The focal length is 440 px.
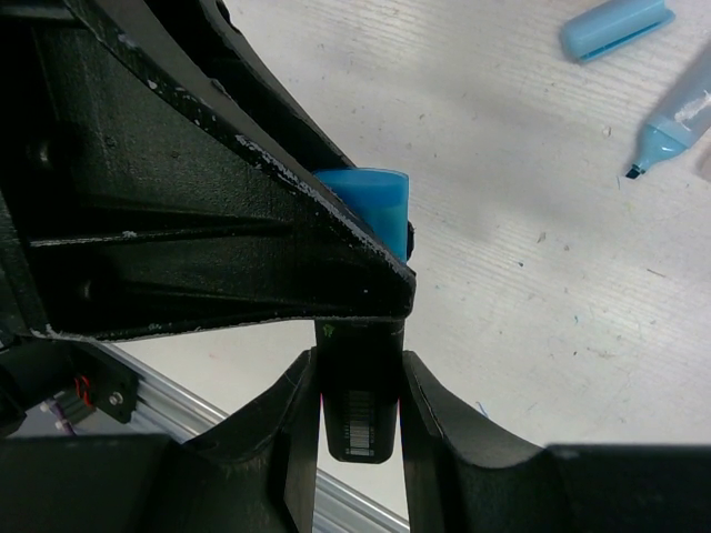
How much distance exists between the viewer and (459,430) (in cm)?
8.1

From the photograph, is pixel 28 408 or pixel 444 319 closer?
pixel 444 319

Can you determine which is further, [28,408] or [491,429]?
[28,408]

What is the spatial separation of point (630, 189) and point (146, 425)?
1.626 feet

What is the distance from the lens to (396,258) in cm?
10.2

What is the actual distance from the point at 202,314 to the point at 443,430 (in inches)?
2.27

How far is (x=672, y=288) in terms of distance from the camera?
0.790 ft

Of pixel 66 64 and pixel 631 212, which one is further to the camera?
pixel 631 212

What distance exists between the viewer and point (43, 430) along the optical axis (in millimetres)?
541

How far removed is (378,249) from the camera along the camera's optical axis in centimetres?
9.8

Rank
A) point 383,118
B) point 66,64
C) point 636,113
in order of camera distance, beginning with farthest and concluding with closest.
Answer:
point 383,118
point 636,113
point 66,64

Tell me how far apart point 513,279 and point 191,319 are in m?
0.22

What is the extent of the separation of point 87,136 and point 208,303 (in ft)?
0.14

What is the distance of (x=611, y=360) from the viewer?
0.27 meters

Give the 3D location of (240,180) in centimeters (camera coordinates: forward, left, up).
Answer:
(8.8, 2.5, 1.9)

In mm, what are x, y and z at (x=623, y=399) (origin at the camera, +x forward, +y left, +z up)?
(270, -162, -78)

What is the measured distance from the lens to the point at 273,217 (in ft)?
0.30

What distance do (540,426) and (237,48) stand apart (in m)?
0.29

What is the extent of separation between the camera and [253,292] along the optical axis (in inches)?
3.97

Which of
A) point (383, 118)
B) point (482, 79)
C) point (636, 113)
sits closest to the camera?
point (636, 113)

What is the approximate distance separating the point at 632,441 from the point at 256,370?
0.946 feet

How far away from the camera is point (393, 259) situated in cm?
10.1

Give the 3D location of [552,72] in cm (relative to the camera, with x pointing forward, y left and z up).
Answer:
(23.0, -10.0, 10.7)
